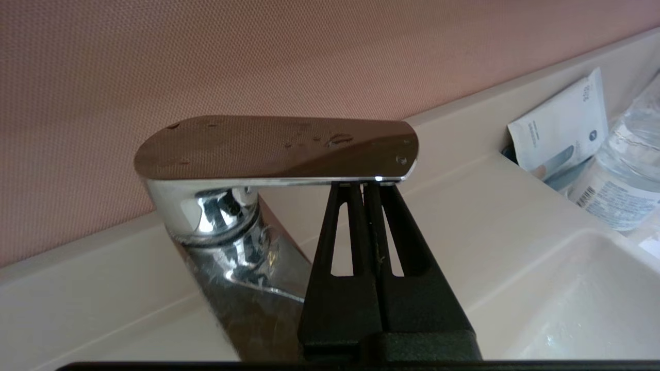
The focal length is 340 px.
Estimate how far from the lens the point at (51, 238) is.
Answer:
8.2 inches
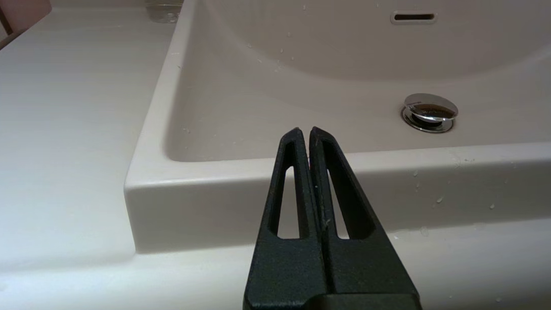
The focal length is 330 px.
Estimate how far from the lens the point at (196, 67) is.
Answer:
11.5 inches
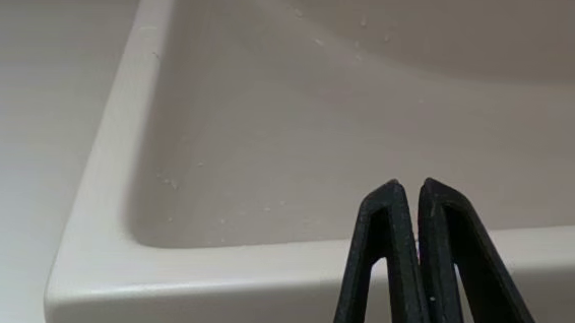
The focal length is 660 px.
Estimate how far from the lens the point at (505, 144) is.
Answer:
16.9 inches
